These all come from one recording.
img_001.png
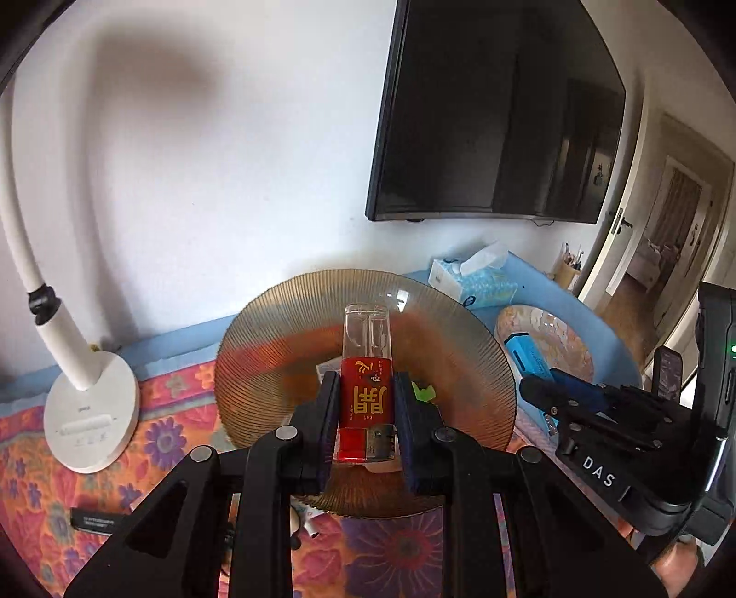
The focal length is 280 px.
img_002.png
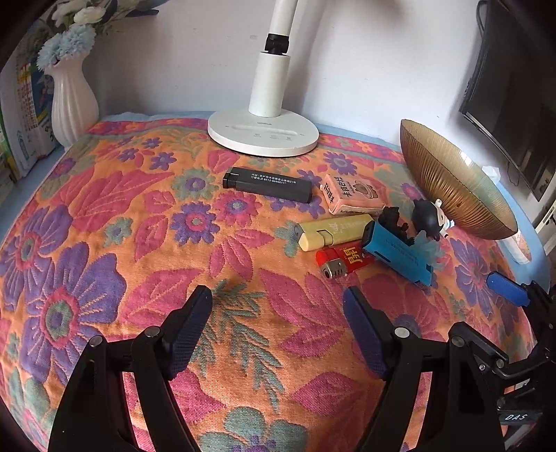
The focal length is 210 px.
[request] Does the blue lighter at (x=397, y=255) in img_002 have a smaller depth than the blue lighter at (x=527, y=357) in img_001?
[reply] yes
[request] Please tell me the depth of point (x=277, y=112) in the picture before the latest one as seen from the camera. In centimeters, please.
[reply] approx. 23.8 centimeters
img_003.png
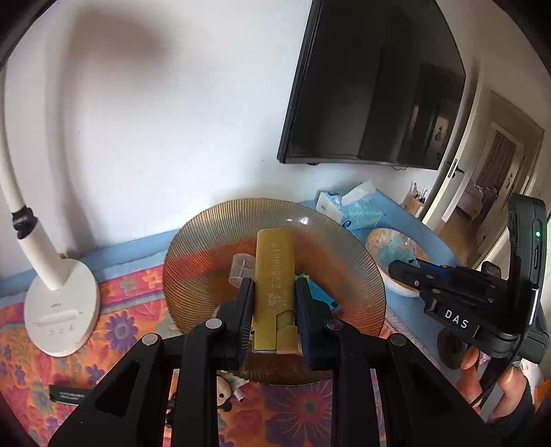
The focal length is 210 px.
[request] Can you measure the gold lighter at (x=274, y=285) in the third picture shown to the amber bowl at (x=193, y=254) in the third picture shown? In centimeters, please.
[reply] approx. 17.7 centimeters
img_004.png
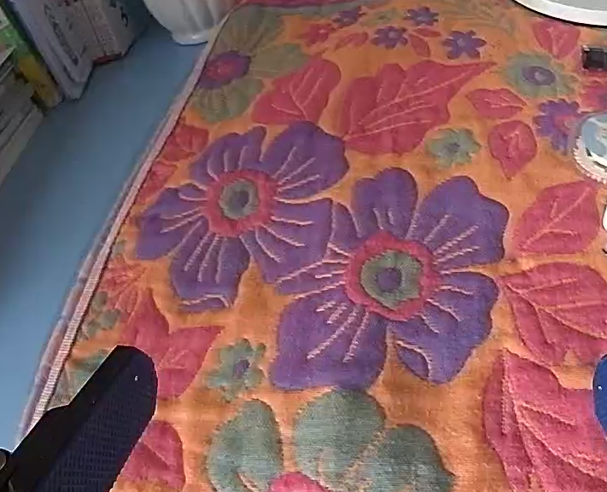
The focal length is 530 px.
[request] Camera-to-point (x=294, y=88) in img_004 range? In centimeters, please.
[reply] approx. 32.3 centimeters
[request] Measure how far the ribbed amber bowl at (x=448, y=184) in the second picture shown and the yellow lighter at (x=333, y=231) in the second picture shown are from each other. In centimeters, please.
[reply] approx. 16.0 centimeters
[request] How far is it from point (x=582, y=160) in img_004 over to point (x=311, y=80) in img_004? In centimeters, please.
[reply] approx. 17.6 centimeters
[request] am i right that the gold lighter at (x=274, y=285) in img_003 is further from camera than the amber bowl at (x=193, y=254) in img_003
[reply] no
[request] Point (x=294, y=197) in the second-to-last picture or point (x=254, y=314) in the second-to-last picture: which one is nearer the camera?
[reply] point (x=254, y=314) in the second-to-last picture
